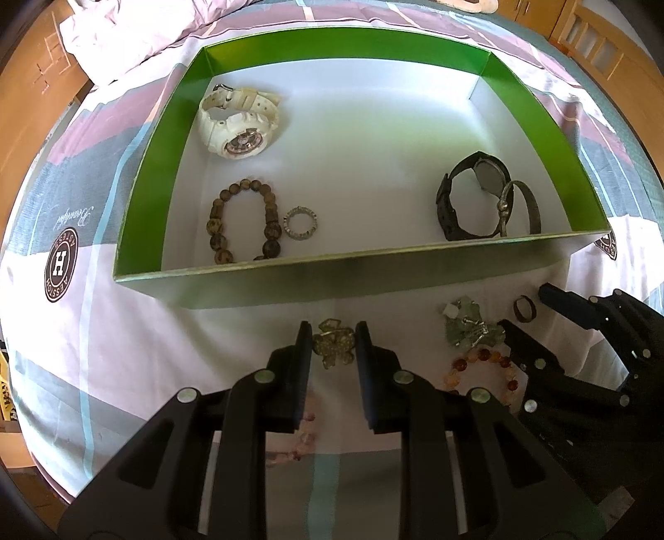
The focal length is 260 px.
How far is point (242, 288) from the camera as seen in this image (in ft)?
0.33

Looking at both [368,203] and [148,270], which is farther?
[368,203]

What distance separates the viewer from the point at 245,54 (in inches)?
6.09

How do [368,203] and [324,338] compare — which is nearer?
[324,338]

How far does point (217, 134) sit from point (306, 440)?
0.20 meters

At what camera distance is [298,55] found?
0.17 metres

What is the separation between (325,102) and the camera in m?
0.20

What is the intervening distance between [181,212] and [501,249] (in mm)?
174

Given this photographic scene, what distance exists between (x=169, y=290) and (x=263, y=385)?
0.06 meters

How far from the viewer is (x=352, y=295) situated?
5.63 inches

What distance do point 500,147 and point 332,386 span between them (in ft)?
0.83

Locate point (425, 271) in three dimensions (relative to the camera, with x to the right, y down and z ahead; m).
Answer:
(0.042, 0.003, 0.109)

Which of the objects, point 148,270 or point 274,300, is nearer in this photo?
point 148,270

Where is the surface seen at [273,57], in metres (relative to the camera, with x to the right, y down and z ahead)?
(-0.050, -0.180, 0.163)

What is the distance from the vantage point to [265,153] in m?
0.18

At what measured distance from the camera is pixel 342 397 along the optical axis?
5.11 inches

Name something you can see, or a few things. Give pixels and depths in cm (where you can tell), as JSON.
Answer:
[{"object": "green box", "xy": [145, 167], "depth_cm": 9.6}, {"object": "black watch", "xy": [464, 199], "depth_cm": 17.1}, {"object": "crumpled quilt", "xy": [137, 29]}, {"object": "gold clip", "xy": [334, 342], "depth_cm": 12.2}, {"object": "brown bead bracelet", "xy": [216, 224]}, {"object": "pink bead bracelet", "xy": [305, 432]}]

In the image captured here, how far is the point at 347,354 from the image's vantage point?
0.12 meters
